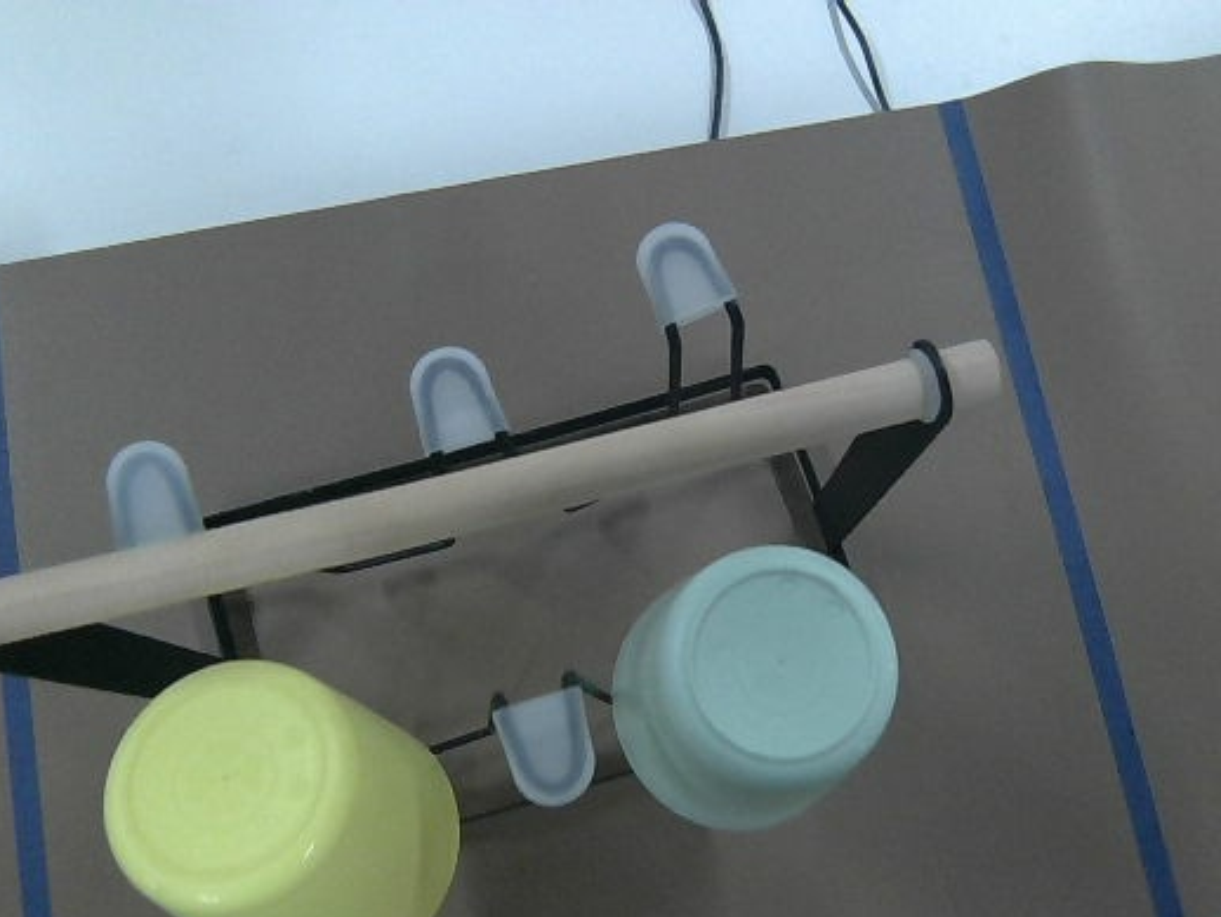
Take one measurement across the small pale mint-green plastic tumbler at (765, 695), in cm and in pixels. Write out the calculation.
True size ≈ 6.0 cm
Endpoints: (665, 596), (844, 774)
Apparent size = sqrt((844 - 665)^2 + (774 - 596)^2) = 252 px
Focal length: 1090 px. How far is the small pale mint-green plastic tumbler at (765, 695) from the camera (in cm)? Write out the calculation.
Distance from the camera = focal length * true size / apparent size = 1090 * 6.0 / 252 = 26.0 cm
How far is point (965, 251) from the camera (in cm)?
44.6
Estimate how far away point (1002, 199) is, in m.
0.449
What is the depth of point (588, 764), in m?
0.258
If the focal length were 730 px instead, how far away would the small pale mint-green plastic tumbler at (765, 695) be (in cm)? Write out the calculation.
Distance from the camera = focal length * true size / apparent size = 730 * 6.0 / 252 = 17.4 cm
